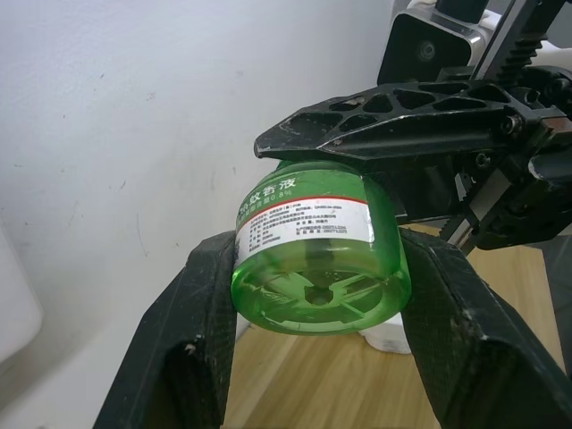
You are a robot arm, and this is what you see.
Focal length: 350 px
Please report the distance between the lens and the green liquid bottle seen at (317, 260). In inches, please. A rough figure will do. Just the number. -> 3
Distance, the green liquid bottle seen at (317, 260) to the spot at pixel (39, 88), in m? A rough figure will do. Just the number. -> 0.22
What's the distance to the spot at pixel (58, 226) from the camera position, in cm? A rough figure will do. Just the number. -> 23
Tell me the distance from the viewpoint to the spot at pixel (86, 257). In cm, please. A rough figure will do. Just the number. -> 26
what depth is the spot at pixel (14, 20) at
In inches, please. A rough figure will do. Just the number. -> 8
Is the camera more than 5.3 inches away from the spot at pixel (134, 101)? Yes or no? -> yes
